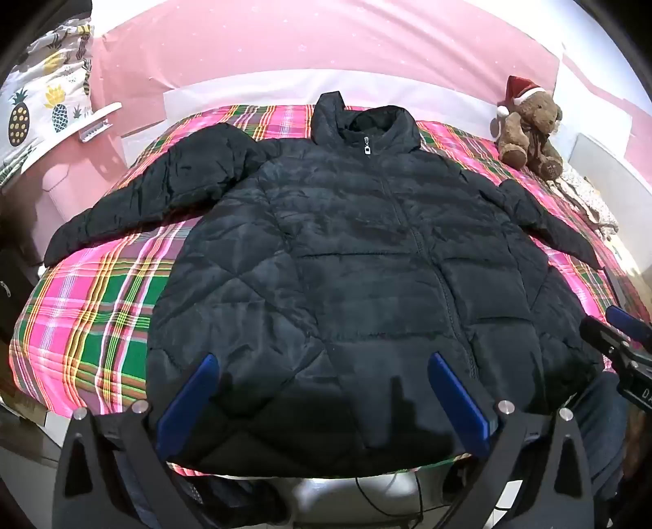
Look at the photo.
Q: How far away from the viewer does the point at (295,177) sit (meters)? Reply in plain English.
A: The point at (295,177) sits about 0.328 meters away.
Q: depth from camera for the point at (502,283)
Answer in meters. Reply in plain English.
A: 0.224 meters, roughly.
Q: How far away does the point at (382,421) sit from the point where this was shot (meters)? Reply in plain English.
A: I'd estimate 0.136 meters.
